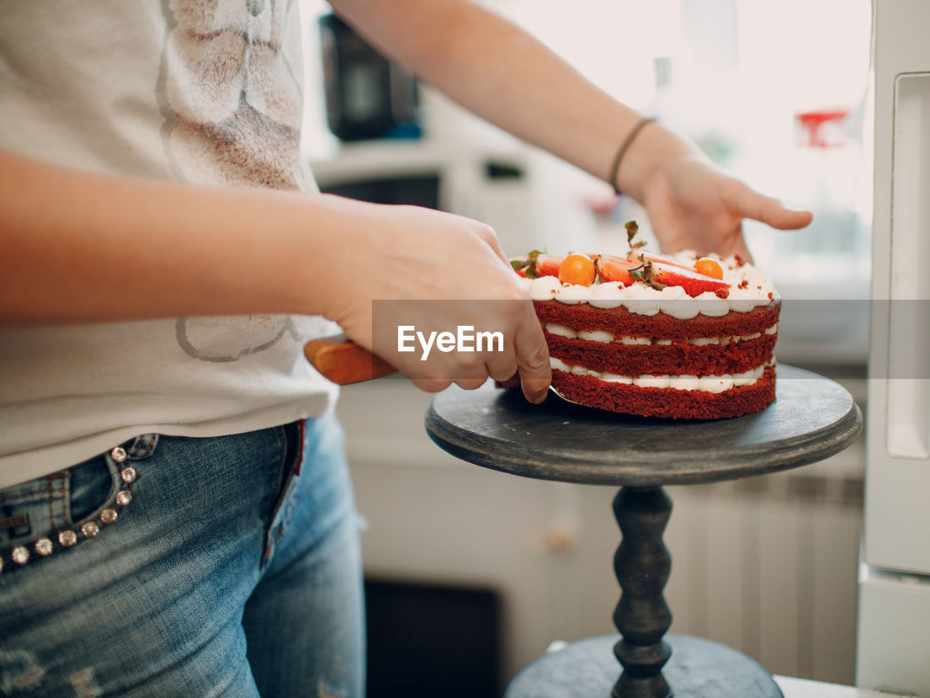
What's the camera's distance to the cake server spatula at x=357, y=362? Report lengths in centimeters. about 53.9 cm
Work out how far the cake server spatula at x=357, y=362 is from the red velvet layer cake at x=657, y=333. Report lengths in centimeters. about 21.4 cm
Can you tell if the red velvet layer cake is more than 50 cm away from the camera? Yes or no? yes
